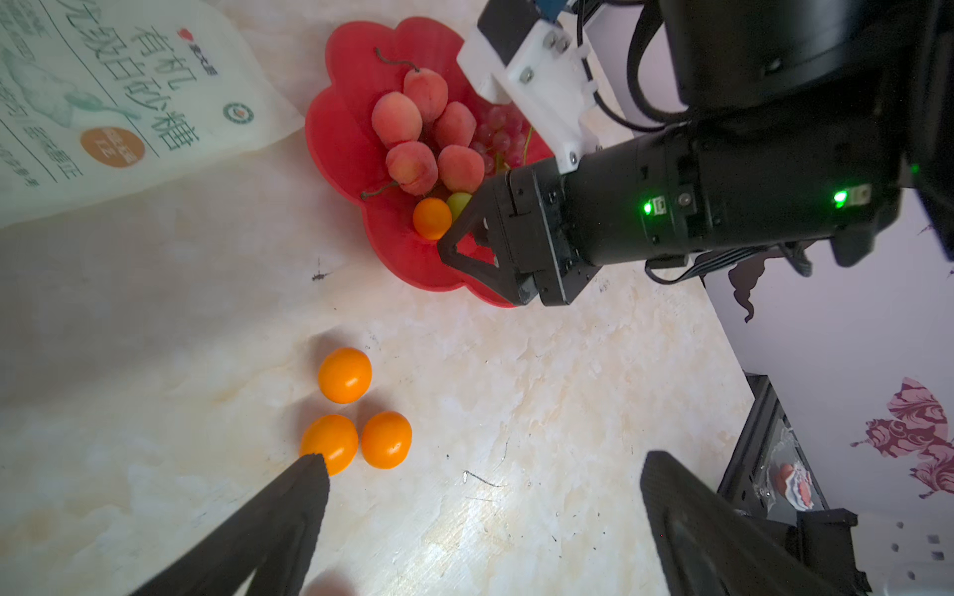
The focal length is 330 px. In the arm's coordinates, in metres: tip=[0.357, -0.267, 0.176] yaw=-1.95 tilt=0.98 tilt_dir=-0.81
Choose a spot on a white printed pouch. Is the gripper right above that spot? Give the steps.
White printed pouch: pixel (103, 103)
Spot straight below the gripper: (359, 452)
Offset right in the image ≈ -0.167 m
Offset up in the image ≈ 0.178 m
Image right, in the arm's axes = (cos(yaw), sin(yaw)) = (cos(-1.95), sin(-1.95)) = (-0.370, -0.929)
Image up, in the arm's axes = (-sin(yaw), cos(yaw)) = (0.929, -0.370)
Move = offset right × image right + offset up × image up = -0.167 × (-0.370, -0.929) + 0.178 × (0.929, -0.370) = (0.227, 0.089) m
Goal = tip + move = (0.357, -0.267) + (0.227, 0.089) = (0.584, -0.178) m
Length of the move = √(0.227² + 0.089²) = 0.244 m
Lined up (within 0.02 m)? 0.244 ≥ 0.02, so no
